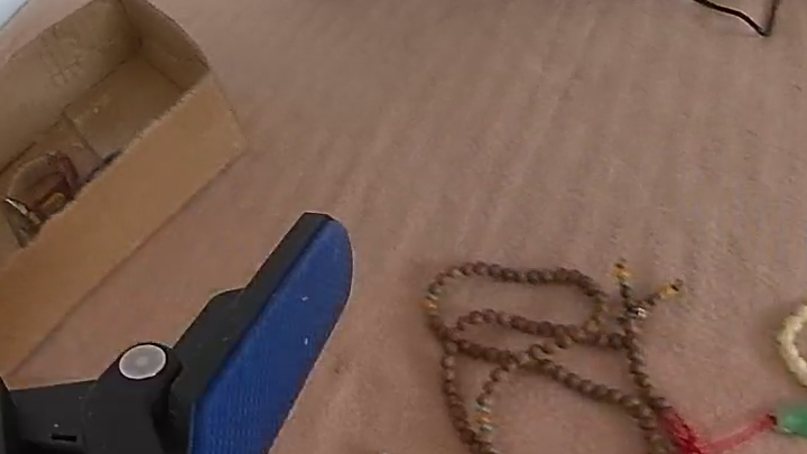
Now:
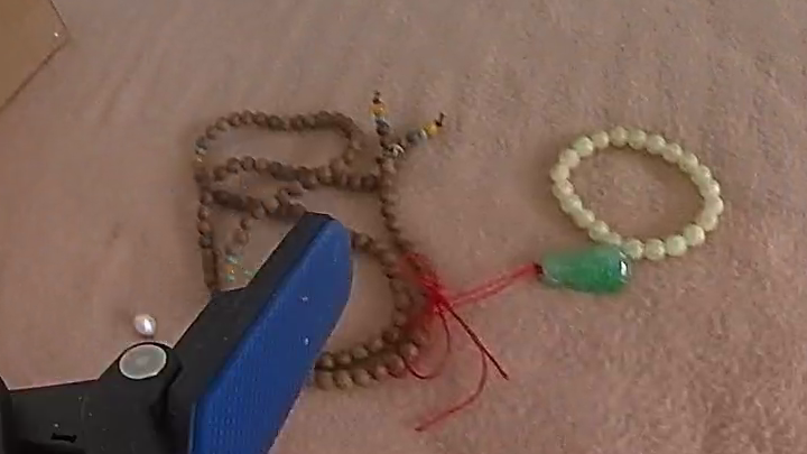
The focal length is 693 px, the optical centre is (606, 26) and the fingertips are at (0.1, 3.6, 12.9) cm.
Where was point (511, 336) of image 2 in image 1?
out of view
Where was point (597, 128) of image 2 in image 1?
out of view
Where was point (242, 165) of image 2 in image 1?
[485, 317]
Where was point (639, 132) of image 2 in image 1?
out of view
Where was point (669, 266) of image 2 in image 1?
out of view
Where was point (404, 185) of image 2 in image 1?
[648, 344]
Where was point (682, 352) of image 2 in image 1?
out of view
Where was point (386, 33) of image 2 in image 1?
[610, 191]
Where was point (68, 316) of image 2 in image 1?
[291, 446]
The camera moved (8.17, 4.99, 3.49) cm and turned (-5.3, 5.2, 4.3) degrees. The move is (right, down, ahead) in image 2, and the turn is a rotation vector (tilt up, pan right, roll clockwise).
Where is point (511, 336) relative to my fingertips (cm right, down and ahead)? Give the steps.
In image 1: out of view, so can't triangulate
Depth: about 21.8 cm
Right of the camera: about -3.3 cm
Down from the camera: about 10.6 cm
Offset = (right, down, depth) - fingertips = (-3.3, 10.6, 21.8) - (0.1, 3.6, 12.9) = (-3.4, 7.0, 8.9) cm
Would closing now pinch that exact spot? no
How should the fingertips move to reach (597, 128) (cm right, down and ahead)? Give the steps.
In image 1: out of view, so can't triangulate
Depth: about 28.3 cm
Right of the camera = (x - centre x) * depth / focal length = (597 - 606) * 28.3 / 693 = -0.4 cm
Down from the camera = (y - centre y) * depth / focal length = (128 - 26) * 28.3 / 693 = 4.2 cm
Offset = (right, down, depth) - fingertips = (-0.4, 4.2, 28.3) - (0.1, 3.6, 12.9) = (-0.5, 0.6, 15.4) cm
Would closing now pinch that exact spot? no
